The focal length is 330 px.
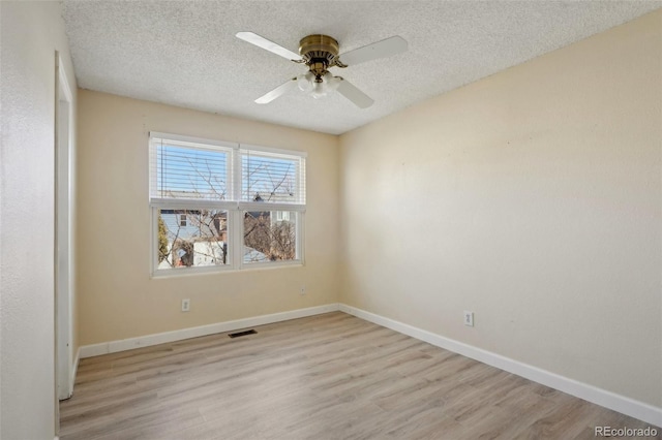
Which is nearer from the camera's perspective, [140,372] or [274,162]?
[140,372]

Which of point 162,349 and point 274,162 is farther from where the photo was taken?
point 274,162

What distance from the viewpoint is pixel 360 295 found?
4422 millimetres

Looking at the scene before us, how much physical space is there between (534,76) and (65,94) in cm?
343

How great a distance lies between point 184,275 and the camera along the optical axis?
365cm

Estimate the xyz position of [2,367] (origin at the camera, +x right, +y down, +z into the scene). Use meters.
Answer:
(-0.97, 0.43, 0.98)

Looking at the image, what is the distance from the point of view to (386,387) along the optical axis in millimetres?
2510

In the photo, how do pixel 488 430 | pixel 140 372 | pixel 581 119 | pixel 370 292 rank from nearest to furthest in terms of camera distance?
pixel 488 430, pixel 581 119, pixel 140 372, pixel 370 292

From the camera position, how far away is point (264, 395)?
242 cm

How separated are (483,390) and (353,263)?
7.70 feet

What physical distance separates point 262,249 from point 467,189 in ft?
8.19

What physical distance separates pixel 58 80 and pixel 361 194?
3.23 metres

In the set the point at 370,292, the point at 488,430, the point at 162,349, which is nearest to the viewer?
the point at 488,430

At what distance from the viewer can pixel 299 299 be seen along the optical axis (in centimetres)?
441

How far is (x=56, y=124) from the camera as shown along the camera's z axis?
182cm

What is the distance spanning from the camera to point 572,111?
243 cm

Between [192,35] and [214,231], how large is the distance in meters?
2.17

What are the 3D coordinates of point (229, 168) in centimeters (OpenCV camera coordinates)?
(-121, -61, 396)

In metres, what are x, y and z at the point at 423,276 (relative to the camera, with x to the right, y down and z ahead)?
(0.98, 0.60, 3.55)

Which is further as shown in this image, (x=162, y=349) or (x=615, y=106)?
(x=162, y=349)

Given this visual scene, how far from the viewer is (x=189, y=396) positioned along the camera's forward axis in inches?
94.6

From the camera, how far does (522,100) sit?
271 cm

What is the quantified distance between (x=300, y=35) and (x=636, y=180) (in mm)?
2388
